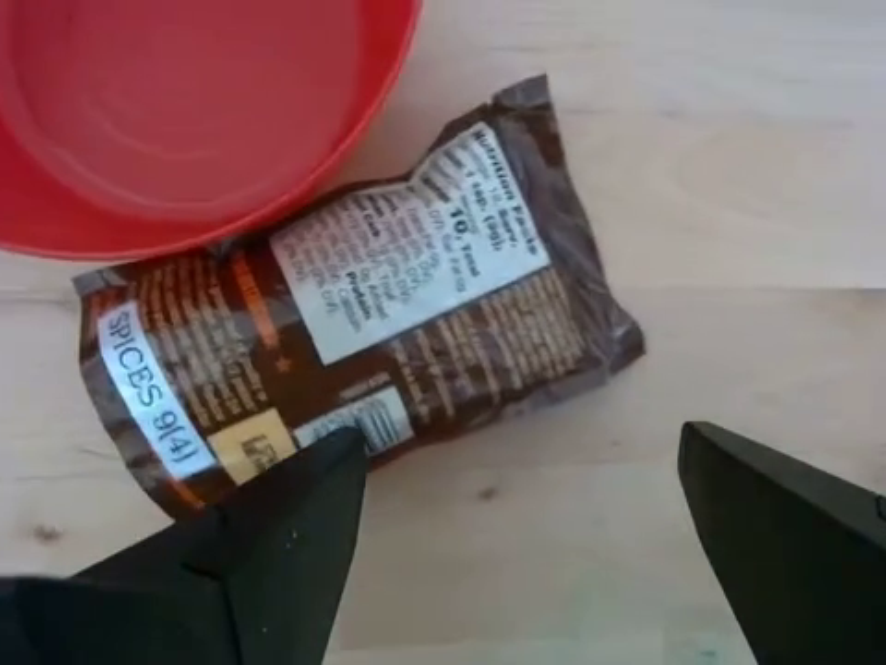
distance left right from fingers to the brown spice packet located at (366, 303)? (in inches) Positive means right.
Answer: -1.2
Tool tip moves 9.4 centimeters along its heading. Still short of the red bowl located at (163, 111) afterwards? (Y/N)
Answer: N
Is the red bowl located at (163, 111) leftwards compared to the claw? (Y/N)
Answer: Y
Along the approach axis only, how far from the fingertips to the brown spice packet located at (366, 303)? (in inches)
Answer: 1.0
